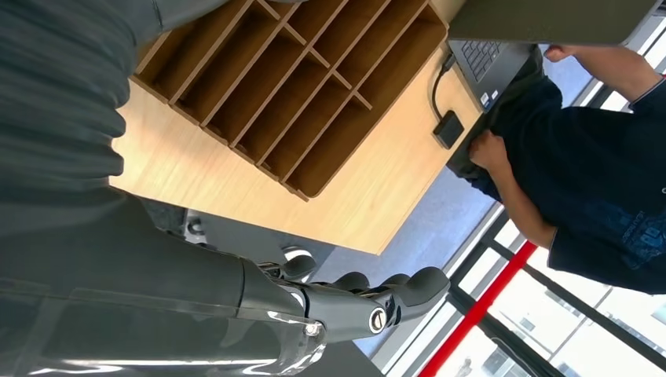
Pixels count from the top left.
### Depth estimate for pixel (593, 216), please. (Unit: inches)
About 27.3 inches.

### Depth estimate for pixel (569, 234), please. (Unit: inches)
About 29.0 inches.

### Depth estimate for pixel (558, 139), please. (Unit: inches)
About 31.0 inches.

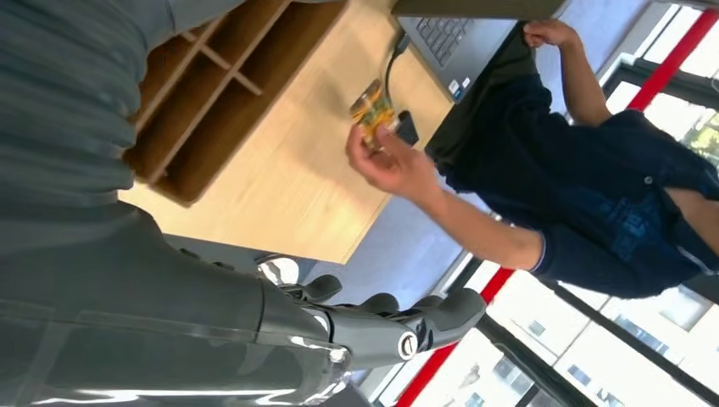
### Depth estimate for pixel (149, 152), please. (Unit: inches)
About 10.1 inches.

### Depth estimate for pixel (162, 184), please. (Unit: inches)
About 10.3 inches.

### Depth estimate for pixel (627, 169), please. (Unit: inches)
About 26.8 inches.

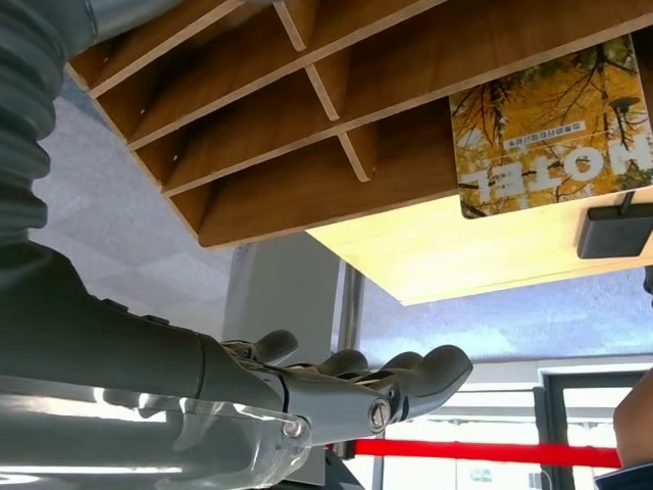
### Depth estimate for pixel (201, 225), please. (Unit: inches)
About 8.7 inches.

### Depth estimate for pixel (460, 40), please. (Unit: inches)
About 5.7 inches.

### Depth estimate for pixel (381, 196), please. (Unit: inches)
About 6.6 inches.

